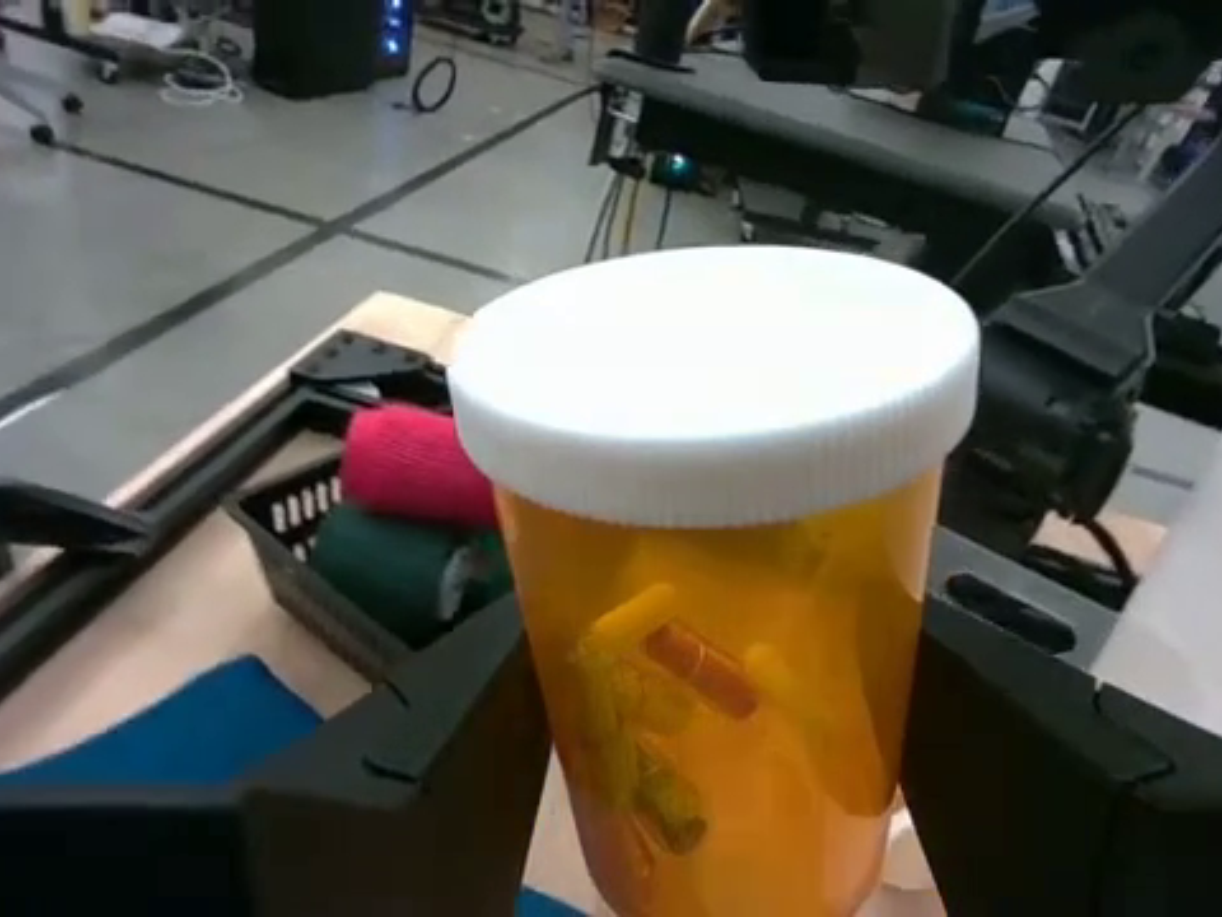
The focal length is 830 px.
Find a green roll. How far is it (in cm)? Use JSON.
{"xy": [398, 561], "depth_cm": 31.7}
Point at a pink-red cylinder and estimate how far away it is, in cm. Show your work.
Location: (421, 459)
Opposite edges: (416, 517), (430, 411)
Size in the image = √((430 - 416)² + (517 - 411)²) = 107 px
Real size ≈ 4.2 cm
Depth = focal length · real size / size in the image = 830 · 4.2 / 107 = 32.6 cm
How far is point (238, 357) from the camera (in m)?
2.039
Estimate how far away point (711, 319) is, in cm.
8.1
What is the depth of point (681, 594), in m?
0.069
